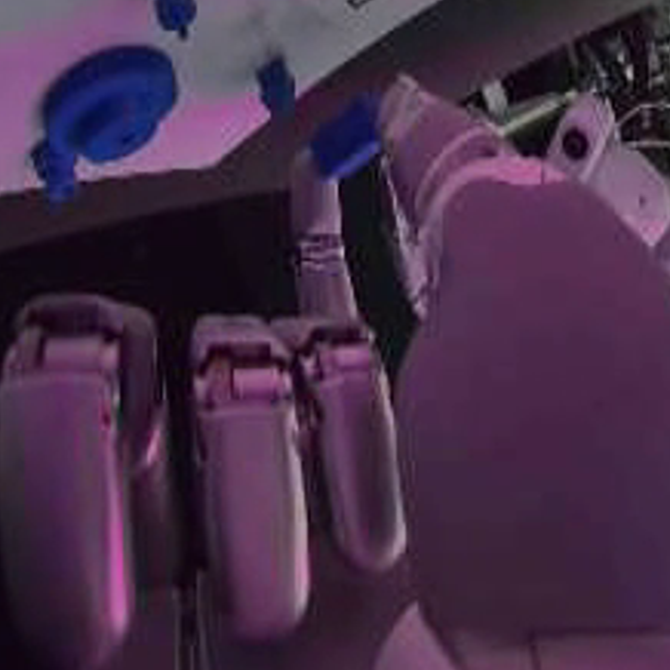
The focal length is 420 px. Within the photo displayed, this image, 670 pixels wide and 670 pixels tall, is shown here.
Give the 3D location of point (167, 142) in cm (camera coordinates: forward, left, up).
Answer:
(24.7, 11.1, 9.6)

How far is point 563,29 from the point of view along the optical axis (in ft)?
1.23

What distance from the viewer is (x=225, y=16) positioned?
15.7 centimetres

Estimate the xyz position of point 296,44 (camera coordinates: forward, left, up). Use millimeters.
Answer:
(209, 26, 130)

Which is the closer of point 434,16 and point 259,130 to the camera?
point 434,16

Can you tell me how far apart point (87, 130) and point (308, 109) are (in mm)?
205

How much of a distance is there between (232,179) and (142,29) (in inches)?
10.74

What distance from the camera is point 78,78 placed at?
13.5cm

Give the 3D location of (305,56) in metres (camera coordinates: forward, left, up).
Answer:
(0.228, 0.022, 0.134)

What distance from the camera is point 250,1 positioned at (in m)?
0.15

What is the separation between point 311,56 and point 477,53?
0.23m

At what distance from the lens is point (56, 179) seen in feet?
0.56

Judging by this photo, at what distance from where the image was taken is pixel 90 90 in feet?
0.45

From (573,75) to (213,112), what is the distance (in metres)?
1.39

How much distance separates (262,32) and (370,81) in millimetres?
159

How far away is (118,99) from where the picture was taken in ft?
0.49

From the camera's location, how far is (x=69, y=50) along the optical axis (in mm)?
125

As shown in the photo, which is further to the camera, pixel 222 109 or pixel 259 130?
pixel 259 130

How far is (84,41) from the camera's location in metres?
0.12

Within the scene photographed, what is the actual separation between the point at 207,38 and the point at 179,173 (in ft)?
0.54
